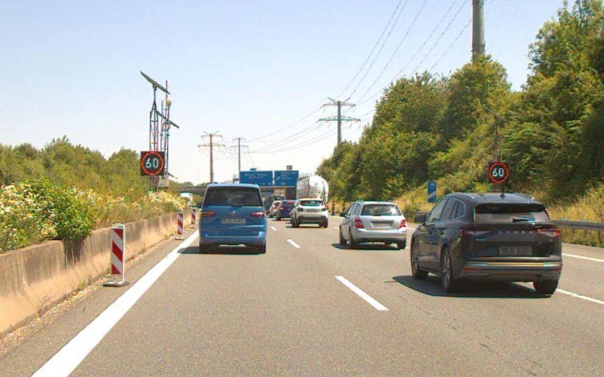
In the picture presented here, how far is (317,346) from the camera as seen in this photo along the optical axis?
1035 cm

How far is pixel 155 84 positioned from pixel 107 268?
94.7 ft

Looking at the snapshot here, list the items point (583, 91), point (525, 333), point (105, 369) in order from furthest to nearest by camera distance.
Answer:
point (583, 91), point (525, 333), point (105, 369)

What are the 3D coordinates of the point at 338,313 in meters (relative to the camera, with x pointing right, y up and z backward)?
(0.48, -1.60, -13.37)

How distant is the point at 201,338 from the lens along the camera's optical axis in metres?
10.9

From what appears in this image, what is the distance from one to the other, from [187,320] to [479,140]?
6800 cm

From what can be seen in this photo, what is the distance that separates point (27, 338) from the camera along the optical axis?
1043cm

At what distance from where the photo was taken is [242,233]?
26922mm

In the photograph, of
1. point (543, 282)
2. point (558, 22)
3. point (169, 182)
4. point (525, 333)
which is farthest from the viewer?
point (558, 22)

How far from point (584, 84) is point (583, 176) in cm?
886

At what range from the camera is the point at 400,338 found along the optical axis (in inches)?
428

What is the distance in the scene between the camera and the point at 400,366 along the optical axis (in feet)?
30.1

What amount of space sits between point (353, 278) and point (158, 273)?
3976 mm

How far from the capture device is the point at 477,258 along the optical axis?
15.6 meters

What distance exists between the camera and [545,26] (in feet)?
243

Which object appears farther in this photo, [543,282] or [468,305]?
[543,282]

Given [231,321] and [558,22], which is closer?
[231,321]

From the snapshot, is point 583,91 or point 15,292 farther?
point 583,91

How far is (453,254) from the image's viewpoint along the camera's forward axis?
53.9ft

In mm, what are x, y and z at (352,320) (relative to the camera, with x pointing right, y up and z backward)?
(635, -1597, -12615)

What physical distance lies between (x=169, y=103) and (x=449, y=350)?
43.4 m

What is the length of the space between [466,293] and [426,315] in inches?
130

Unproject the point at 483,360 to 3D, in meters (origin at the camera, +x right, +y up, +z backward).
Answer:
(1.73, -1.57, -9.57)
